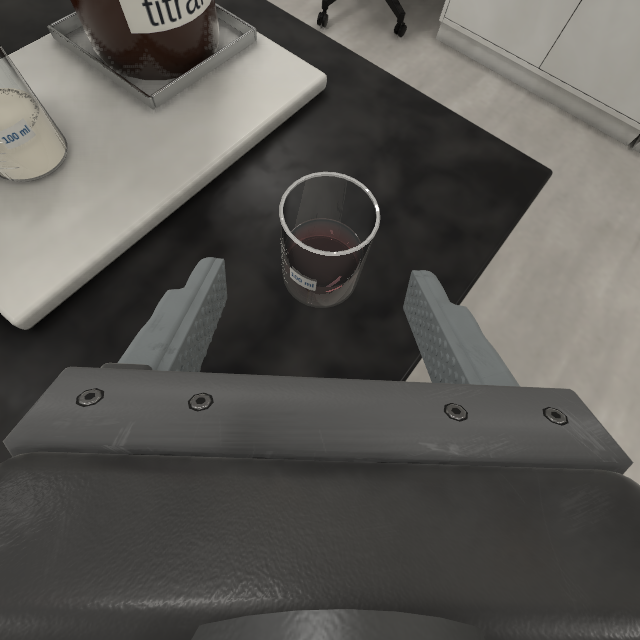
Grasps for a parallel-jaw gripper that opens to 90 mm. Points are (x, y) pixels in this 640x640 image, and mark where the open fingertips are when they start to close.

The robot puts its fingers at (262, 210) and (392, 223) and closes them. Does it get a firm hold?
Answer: Yes

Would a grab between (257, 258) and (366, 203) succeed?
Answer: Yes

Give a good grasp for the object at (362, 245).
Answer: [[262, 233], [387, 254]]

